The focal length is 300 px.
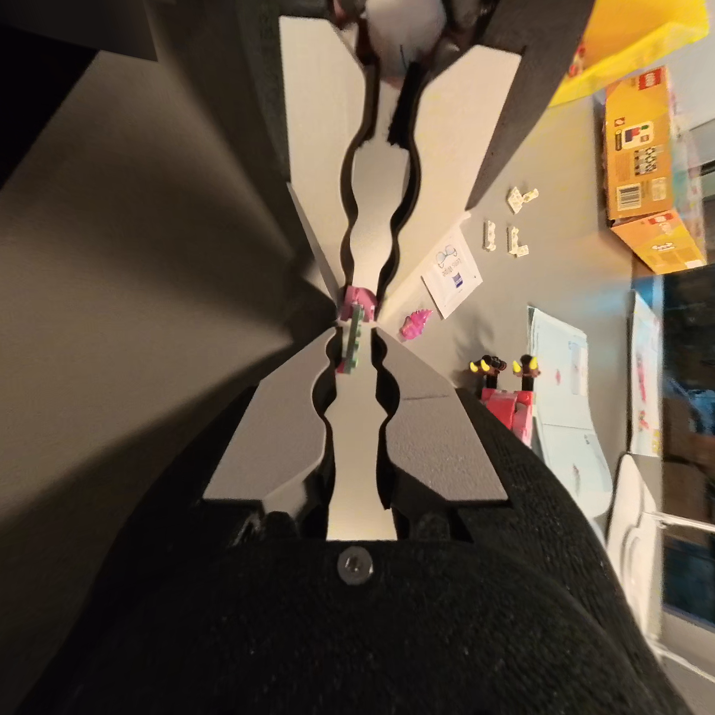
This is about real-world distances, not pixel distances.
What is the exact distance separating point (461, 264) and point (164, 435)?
203 mm

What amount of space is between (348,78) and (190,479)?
11.7 centimetres

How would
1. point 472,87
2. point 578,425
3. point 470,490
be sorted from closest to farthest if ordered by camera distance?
1. point 470,490
2. point 472,87
3. point 578,425

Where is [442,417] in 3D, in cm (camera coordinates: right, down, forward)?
(2.4, 1.7, 8.5)

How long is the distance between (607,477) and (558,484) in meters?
0.33

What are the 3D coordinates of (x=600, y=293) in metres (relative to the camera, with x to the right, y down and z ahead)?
(0.308, -0.081, 0.379)

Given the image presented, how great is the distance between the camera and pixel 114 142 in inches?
4.23

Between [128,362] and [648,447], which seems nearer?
[128,362]

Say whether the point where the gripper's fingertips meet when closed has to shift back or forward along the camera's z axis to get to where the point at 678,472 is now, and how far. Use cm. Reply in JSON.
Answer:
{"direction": "forward", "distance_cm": 186.2}

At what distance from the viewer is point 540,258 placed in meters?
0.29

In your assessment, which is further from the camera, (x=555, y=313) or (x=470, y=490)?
(x=555, y=313)

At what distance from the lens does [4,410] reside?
8.9 cm

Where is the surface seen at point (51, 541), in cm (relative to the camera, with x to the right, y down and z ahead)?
(-9.4, 5.6, 9.2)

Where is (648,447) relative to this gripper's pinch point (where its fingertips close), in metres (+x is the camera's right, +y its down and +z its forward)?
(0.427, 0.146, 0.287)

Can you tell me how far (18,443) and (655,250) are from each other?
696 mm

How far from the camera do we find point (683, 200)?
0.40m

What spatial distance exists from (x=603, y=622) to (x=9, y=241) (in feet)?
0.56

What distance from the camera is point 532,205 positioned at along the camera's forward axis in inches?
11.34

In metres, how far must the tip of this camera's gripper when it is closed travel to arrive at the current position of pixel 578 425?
0.28

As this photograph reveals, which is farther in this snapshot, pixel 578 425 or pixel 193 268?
pixel 578 425

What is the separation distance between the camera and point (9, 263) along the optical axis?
0.09 metres

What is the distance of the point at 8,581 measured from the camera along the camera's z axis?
0.09 m

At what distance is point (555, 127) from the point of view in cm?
33.2

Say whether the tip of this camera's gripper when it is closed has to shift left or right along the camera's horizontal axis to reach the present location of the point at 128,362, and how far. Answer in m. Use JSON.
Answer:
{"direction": "left", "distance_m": 0.081}

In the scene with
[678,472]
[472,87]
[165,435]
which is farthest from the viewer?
[678,472]

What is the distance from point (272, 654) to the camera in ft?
0.14

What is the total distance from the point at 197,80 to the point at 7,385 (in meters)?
0.13
